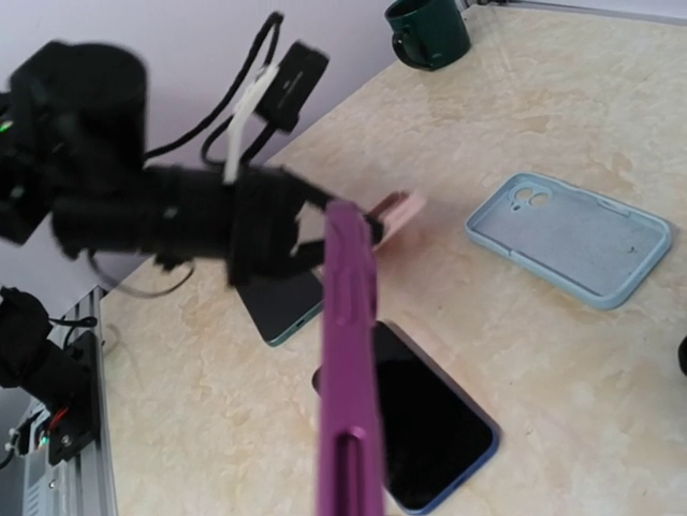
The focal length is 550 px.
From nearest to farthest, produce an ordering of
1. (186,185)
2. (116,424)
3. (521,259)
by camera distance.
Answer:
(186,185) → (521,259) → (116,424)

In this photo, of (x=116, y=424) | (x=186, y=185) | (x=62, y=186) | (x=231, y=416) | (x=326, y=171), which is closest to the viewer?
(x=62, y=186)

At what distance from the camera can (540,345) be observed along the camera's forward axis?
332mm

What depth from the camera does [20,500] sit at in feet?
1.646

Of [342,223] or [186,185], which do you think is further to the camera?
[186,185]

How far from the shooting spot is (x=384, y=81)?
73.6 centimetres

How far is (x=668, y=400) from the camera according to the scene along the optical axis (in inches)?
10.35

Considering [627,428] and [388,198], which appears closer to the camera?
[627,428]

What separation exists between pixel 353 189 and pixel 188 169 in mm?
279

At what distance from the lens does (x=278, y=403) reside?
1.368 ft

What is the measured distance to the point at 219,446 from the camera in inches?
16.46

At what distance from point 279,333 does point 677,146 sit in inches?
14.06

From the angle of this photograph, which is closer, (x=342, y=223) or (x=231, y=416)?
(x=342, y=223)

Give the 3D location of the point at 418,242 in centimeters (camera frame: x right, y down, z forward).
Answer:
(6.8, -1.4, 46.3)

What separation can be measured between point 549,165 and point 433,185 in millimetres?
111

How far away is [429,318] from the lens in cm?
39.8

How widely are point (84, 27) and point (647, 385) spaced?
2.312 feet

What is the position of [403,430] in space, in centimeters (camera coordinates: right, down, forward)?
(4.1, 10.8, 33.5)

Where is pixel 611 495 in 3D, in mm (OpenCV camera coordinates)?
(138, 120, 247)

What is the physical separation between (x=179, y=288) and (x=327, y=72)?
38.7cm

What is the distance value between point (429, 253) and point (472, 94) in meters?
0.240

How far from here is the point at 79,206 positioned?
28.6 centimetres

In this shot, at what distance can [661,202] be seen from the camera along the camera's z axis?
352 mm
